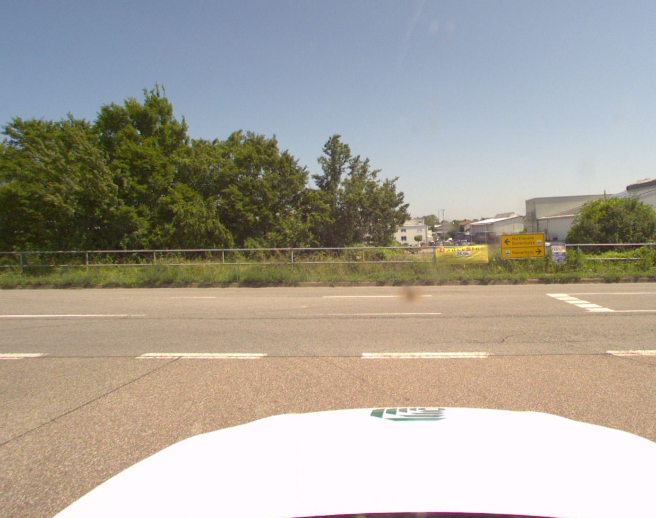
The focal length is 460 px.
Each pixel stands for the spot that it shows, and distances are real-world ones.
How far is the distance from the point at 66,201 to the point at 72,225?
2678mm

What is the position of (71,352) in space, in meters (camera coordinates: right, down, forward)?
(-3.43, 1.25, 7.06)

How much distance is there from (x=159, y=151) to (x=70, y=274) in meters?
6.63

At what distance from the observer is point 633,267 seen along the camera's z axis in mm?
16884

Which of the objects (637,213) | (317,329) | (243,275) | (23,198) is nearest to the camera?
(317,329)

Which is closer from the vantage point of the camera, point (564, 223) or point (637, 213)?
point (637, 213)

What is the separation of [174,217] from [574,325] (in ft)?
67.2

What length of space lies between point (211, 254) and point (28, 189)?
9.23 m

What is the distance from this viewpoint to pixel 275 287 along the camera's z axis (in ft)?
55.2

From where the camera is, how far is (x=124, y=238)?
22752mm

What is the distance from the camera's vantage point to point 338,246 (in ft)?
75.7

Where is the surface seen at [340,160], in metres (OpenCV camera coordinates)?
(0.71, -4.77, 22.38)

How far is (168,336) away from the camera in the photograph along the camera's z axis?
783 centimetres

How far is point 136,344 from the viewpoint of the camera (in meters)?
7.24

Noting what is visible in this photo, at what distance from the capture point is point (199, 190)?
24832 mm

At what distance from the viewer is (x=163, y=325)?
8934mm

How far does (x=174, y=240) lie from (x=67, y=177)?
514 cm

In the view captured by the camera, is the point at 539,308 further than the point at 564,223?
No

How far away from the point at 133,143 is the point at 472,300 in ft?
60.5

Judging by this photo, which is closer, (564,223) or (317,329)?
(317,329)

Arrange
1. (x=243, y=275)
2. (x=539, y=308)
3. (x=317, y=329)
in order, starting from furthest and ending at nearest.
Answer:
(x=243, y=275) → (x=539, y=308) → (x=317, y=329)

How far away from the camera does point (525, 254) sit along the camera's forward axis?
17.9 meters

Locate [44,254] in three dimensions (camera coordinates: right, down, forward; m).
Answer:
(-12.29, -0.30, 22.78)
